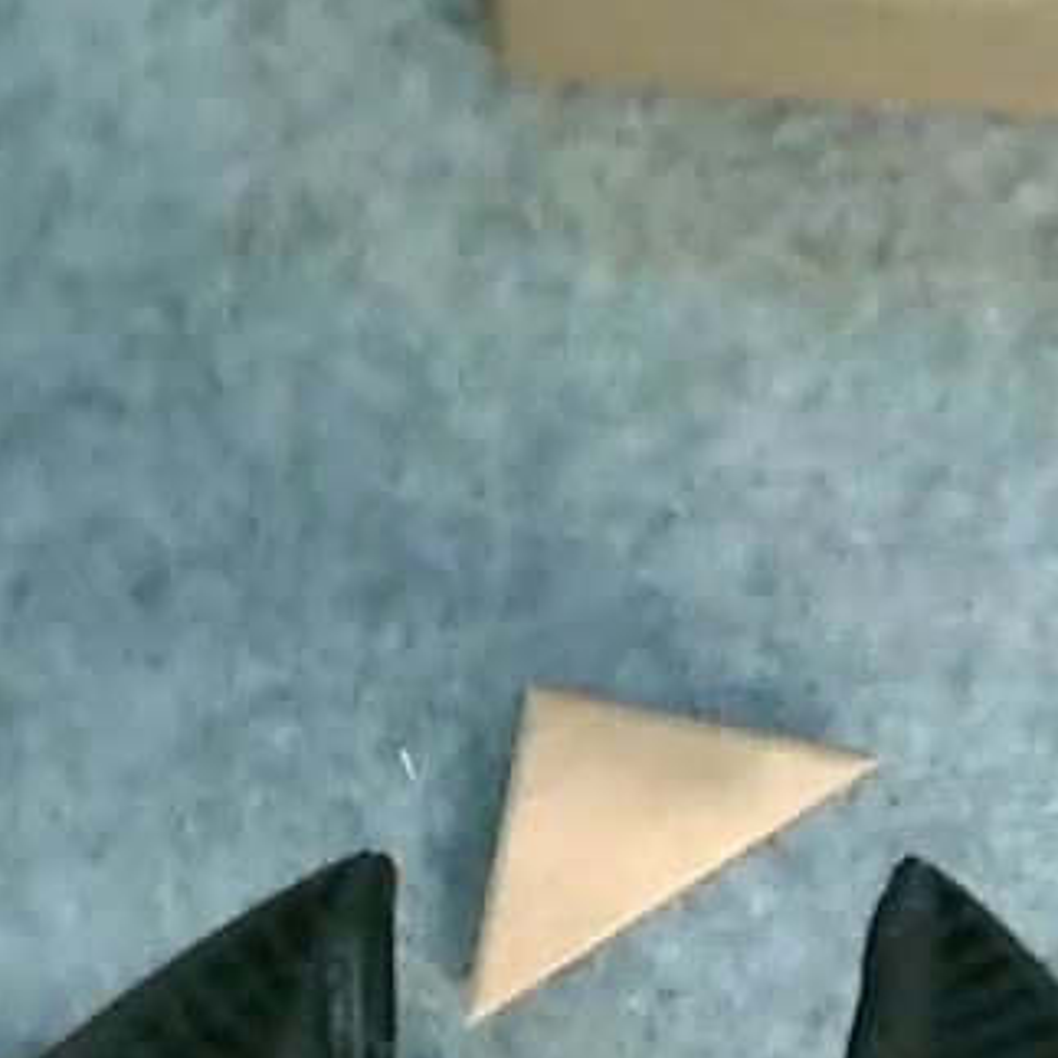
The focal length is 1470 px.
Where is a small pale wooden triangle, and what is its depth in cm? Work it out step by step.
Pixel: (630, 800)
Opposite edges: (542, 688), (674, 896)
Apparent size = sqrt((674 - 542)^2 + (896 - 688)^2) = 246 px
Real size ≈ 2.4 cm
Depth = focal length * real size / apparent size = 1470 * 2.4 / 246 = 14.3 cm
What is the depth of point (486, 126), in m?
0.147
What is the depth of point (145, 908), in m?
0.156
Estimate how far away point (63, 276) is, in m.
0.150
